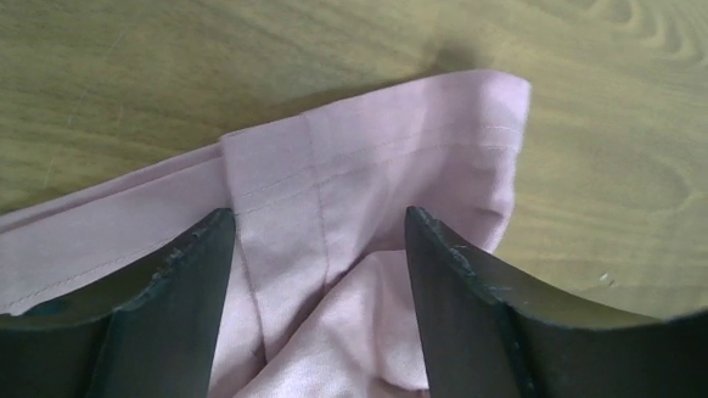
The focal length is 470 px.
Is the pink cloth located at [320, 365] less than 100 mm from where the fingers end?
yes
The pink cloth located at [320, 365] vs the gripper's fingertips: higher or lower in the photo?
lower
